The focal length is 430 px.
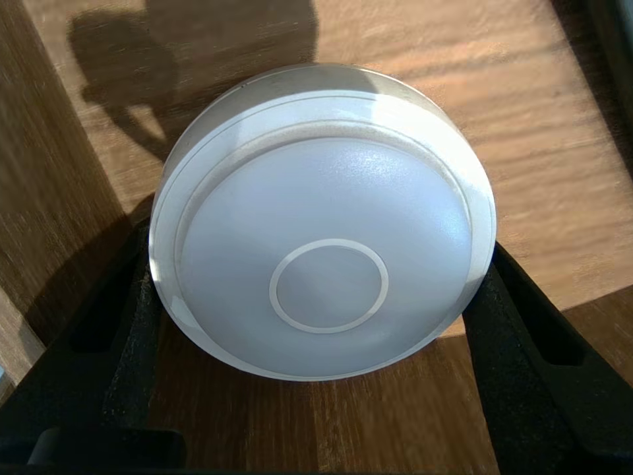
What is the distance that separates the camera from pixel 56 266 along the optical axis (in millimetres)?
96

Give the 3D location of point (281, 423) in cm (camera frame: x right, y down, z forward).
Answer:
(-1.2, 6.3, 14.4)

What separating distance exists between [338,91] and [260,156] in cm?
1.8

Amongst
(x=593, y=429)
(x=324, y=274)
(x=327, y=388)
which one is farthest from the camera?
(x=327, y=388)

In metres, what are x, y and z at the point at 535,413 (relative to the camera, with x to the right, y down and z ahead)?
(0.038, 0.030, 0.076)

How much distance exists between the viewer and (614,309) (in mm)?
179

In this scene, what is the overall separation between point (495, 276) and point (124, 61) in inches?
4.39

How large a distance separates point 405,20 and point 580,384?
0.099 m

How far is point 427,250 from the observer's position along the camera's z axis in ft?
0.298

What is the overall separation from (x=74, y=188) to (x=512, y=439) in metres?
0.119

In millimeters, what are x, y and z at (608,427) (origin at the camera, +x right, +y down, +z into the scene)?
(43, 28, 67)

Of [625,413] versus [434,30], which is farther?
[434,30]

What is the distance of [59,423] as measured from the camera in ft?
0.197

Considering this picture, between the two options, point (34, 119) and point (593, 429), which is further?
point (34, 119)

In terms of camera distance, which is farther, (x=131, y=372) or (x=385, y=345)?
(x=385, y=345)

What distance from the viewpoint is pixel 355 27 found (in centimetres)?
12.0

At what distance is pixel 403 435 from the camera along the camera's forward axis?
0.485 ft

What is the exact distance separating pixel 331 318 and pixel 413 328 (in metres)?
0.020

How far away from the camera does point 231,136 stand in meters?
0.079

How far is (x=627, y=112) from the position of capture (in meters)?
0.136

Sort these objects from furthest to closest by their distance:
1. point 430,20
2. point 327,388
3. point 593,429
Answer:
1. point 327,388
2. point 430,20
3. point 593,429

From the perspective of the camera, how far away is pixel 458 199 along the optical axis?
8.9 cm

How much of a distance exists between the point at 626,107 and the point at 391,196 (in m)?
0.097
